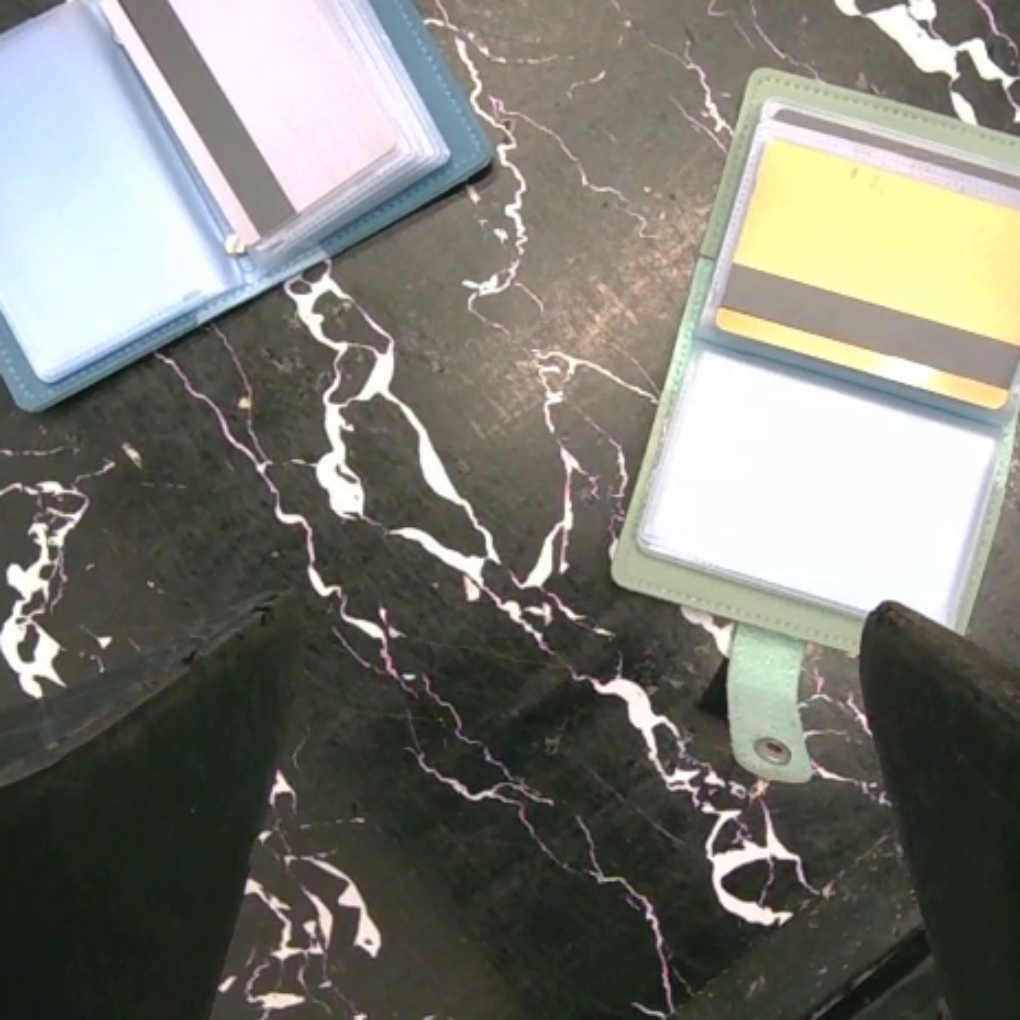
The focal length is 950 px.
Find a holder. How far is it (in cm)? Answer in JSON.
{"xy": [691, 438], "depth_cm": 27.0}
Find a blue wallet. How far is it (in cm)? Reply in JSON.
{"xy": [93, 176], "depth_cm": 27.6}
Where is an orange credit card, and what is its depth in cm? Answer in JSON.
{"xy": [895, 271], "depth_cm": 26.6}
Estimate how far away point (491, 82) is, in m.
0.284
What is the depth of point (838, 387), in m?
0.273
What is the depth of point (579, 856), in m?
0.282
